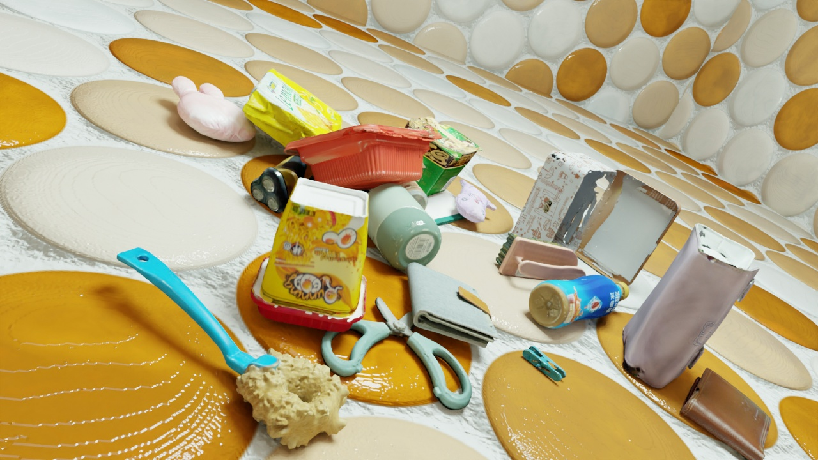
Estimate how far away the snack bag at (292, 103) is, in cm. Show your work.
Edge pixels: (264, 74), (340, 129)
Actual size across the line of sight ≈ 15.6 cm
Apparent size = √((340 - 264)² + (129 - 74)²) = 94 px
Focal length ≈ 590 px
Depth = focal length × actual size / apparent size = 590 × 15.6 / 94 = 97.9 cm
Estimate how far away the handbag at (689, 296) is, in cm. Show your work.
Edge pixels: (734, 241), (637, 378)
Actual size across the line of sight ≈ 22.5 cm
Apparent size = √((734 - 637)² + (378 - 241)²) = 168 px
Depth = focal length × actual size / apparent size = 590 × 22.5 / 168 = 79.0 cm
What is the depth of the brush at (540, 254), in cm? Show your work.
Edge pixels: (498, 253), (585, 275)
Actual size across the line of sight ≈ 13.9 cm
Apparent size = √((585 - 498)² + (275 - 253)²) = 90 px
Depth = focal length × actual size / apparent size = 590 × 13.9 / 90 = 91.1 cm
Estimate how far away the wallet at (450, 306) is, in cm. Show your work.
Edge pixels: (409, 295), (496, 331)
Actual size across the line of sight ≈ 11.4 cm
Apparent size = √((496 - 409)² + (331 - 295)²) = 94 px
Depth = focal length × actual size / apparent size = 590 × 11.4 / 94 = 71.6 cm
